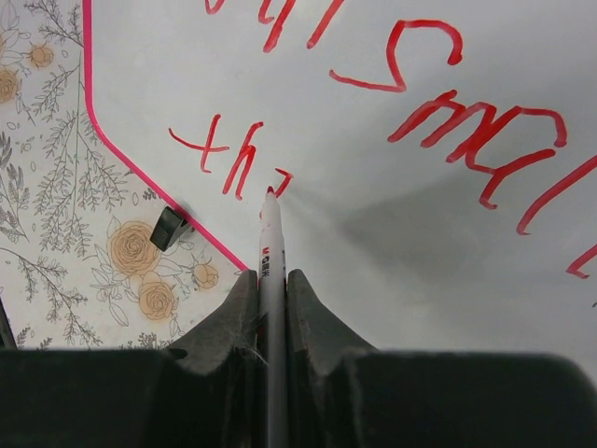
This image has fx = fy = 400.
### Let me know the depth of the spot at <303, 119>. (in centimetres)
16.9 centimetres.

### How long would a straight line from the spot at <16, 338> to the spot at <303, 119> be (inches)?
Around 10.8 inches, point to point.

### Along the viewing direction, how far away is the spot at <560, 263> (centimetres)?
Somewhere near 14.1 centimetres.

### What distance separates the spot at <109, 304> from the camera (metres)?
0.282 metres.

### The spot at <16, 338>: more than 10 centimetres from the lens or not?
Yes

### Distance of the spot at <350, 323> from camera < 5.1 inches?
No

